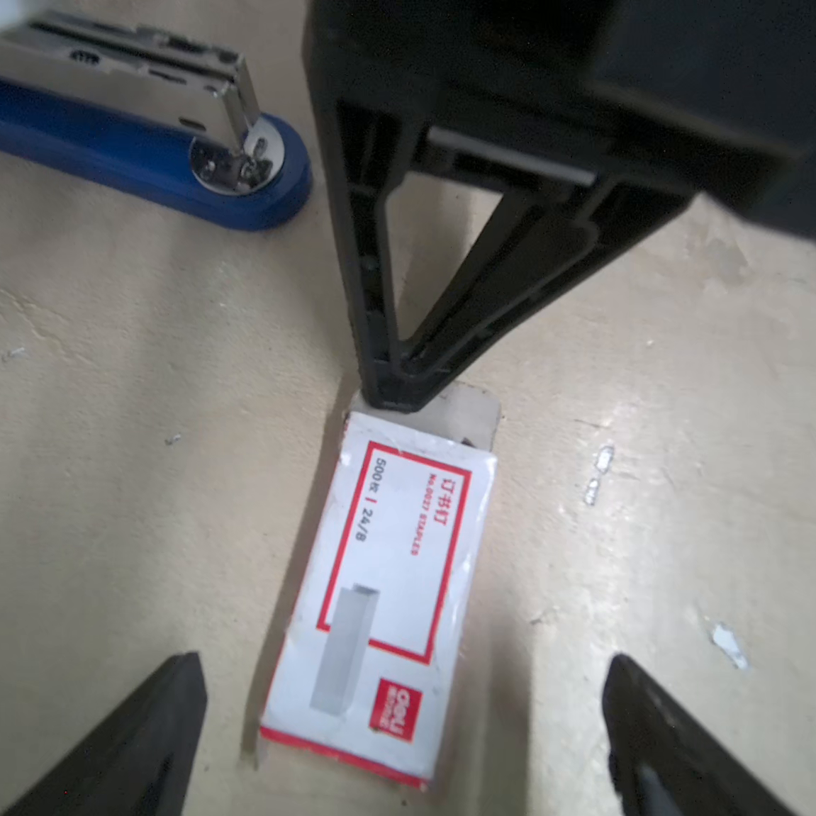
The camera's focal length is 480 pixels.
- Suppose the picture is rotated 360 degrees. Which side of the gripper would the stapler then be on, left or right?
Options: right | left
- left
- After the wrist spins the camera 180 degrees about its viewing axis, where does the stapler appear, right or left?
Options: left | right
- right
